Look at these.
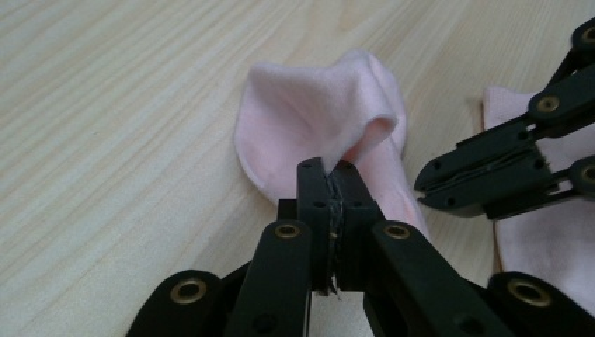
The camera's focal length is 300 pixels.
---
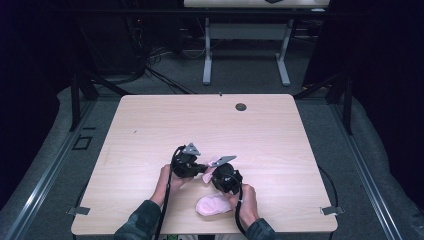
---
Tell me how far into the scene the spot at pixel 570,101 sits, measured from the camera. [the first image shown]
About 8.7 cm.
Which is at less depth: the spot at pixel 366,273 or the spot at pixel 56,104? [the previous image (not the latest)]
It's the spot at pixel 366,273.
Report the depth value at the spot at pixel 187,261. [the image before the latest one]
It's 11.4 cm away.
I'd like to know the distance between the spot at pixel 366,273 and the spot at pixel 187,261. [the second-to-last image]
Around 7.1 cm, point to point.
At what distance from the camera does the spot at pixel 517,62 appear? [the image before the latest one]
The camera is 18.8 cm from the spot at pixel 517,62.
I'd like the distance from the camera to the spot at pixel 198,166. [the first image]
I'd estimate 13.1 cm.
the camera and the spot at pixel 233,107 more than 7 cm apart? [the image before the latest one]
Yes.
